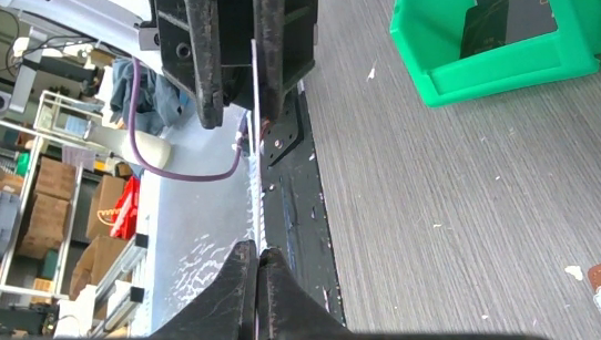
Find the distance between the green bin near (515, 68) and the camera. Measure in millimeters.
The green bin near (515, 68) sits about 313 millimeters away.
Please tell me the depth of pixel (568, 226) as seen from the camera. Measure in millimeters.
I'd say 291 millimeters.
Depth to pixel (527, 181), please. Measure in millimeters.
I'd say 321 millimeters.
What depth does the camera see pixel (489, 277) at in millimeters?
It's about 321 millimeters away.
